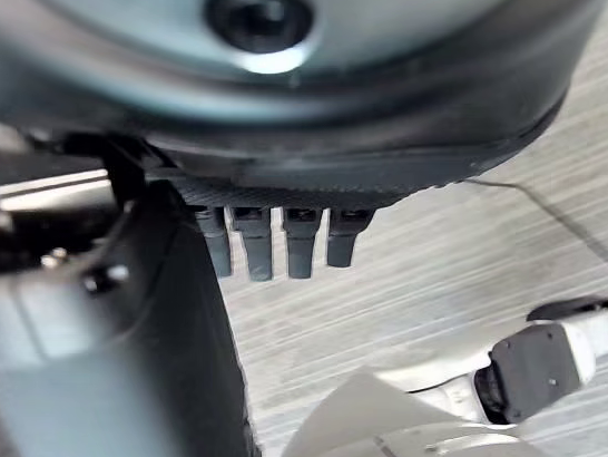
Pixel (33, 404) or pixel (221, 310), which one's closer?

Pixel (33, 404).

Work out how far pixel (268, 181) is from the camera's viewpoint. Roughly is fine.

69mm.

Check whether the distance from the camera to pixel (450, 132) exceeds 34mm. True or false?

True.

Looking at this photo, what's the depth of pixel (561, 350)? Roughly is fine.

333mm.

